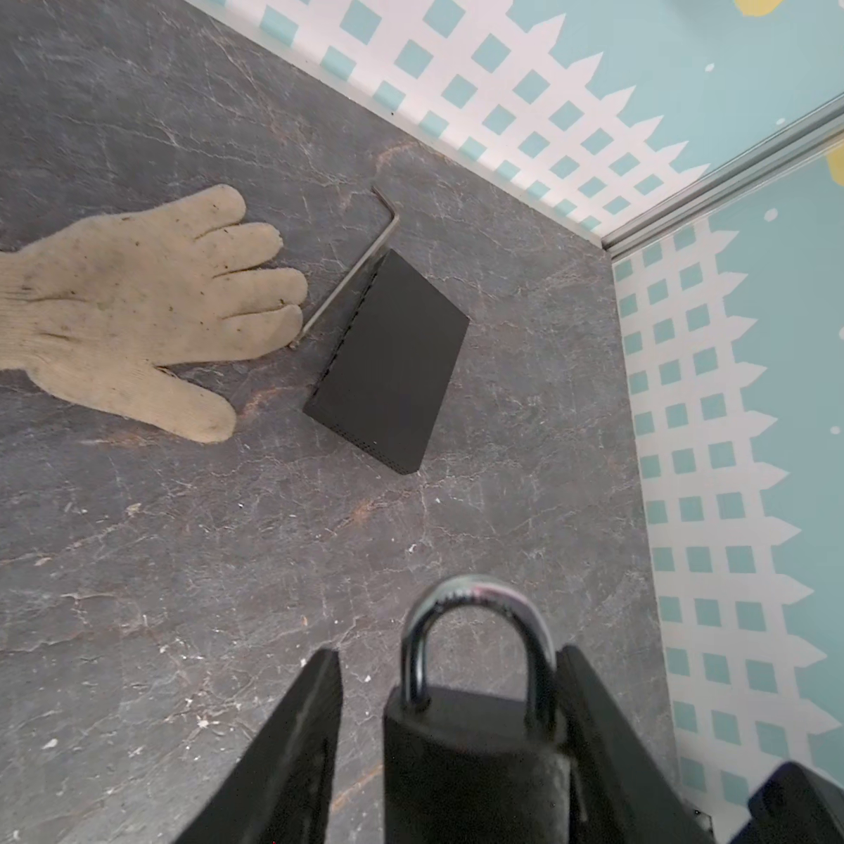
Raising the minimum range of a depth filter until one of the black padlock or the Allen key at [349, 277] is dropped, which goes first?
The black padlock
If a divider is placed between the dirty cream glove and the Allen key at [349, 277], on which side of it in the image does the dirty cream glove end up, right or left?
Left
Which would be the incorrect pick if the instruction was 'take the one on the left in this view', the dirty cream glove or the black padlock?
The black padlock
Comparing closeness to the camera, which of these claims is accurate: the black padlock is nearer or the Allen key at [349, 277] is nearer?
The black padlock is nearer
